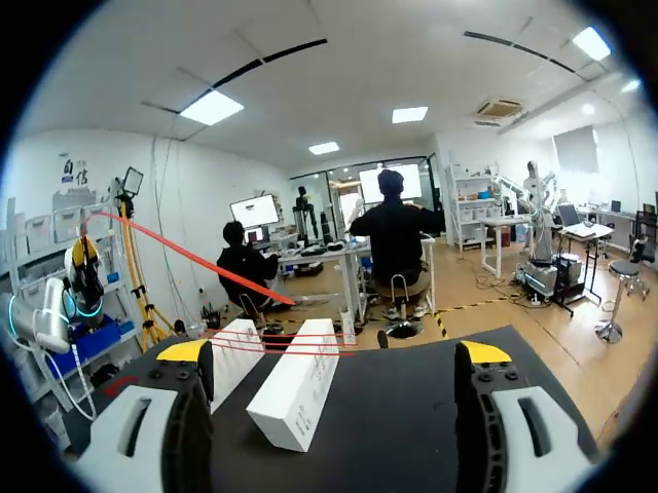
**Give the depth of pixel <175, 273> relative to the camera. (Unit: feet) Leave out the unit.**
7.3

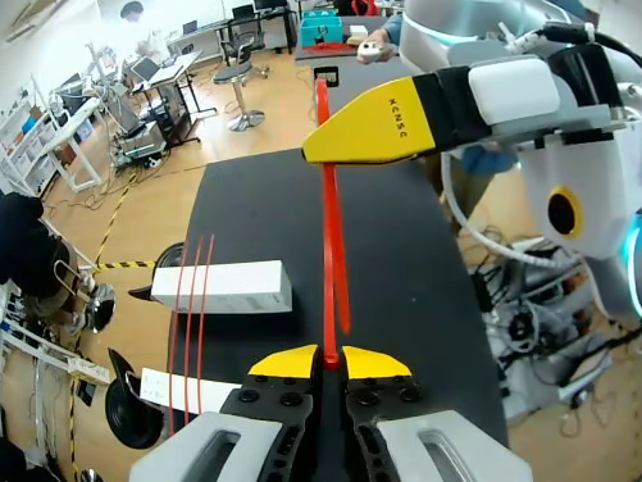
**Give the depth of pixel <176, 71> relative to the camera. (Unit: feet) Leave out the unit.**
5.7

